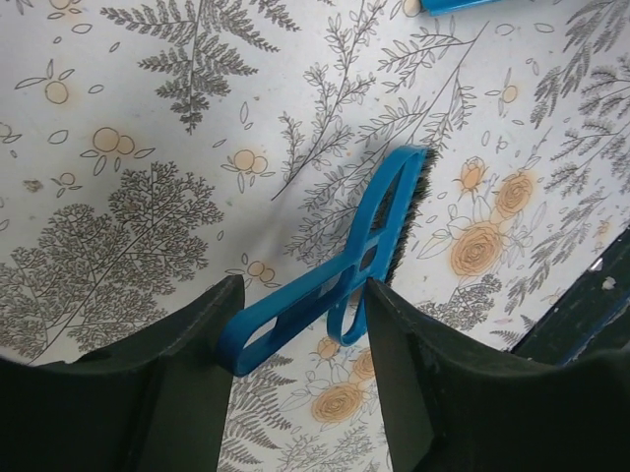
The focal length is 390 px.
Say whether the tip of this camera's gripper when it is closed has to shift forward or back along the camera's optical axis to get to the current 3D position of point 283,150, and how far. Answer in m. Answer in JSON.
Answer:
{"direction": "forward", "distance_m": 0.040}

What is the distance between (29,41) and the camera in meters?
0.14

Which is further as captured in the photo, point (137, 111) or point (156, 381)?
point (137, 111)

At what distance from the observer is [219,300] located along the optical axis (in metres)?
0.12

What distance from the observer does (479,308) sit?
28.1 cm

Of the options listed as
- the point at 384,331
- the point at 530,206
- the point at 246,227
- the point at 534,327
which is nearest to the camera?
the point at 384,331

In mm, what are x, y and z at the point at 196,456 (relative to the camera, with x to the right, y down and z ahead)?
(-27, 53, 93)

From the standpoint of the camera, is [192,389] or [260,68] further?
[260,68]

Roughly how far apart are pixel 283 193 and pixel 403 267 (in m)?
0.10

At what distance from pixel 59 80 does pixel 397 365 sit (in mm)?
162

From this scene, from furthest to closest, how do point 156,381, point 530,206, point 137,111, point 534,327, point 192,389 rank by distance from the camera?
point 534,327 → point 530,206 → point 137,111 → point 192,389 → point 156,381

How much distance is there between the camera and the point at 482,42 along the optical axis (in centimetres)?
19.3

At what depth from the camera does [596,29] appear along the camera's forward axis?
0.21 metres

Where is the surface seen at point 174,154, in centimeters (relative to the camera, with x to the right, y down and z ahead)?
(-6.0, -3.9, 17.5)

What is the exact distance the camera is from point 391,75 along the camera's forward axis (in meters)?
0.19

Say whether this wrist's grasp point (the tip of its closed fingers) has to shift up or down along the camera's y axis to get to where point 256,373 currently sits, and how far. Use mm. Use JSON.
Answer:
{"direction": "down", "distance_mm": 67}

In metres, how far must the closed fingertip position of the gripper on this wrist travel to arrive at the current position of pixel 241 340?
0.04

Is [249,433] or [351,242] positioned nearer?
[351,242]

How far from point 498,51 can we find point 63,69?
0.665 ft

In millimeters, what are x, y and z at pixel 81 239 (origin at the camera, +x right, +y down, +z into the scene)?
(-106, 0, 179)

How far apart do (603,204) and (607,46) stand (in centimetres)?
10.9

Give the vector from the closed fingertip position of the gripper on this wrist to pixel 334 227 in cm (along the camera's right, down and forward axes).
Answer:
(1.6, -2.5, 6.6)

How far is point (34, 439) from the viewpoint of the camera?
0.04m

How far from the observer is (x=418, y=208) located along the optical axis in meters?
0.23

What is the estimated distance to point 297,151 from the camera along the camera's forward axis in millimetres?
191

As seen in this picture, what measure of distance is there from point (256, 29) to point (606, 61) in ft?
0.66

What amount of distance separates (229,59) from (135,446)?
0.15 metres
